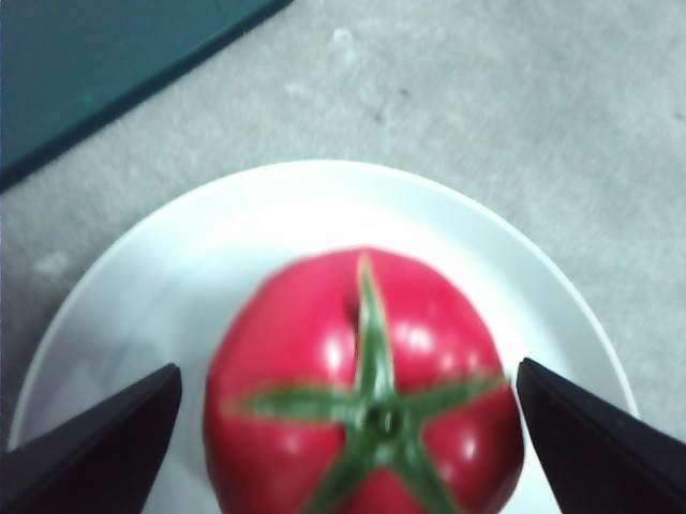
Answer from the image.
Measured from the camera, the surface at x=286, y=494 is 3.6 in away.
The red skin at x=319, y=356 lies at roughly 3.8 in from the camera.
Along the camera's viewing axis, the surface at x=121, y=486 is 3.8 in out.
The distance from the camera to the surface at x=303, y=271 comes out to 4.5 in.
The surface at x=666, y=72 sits 11.9 in from the camera.
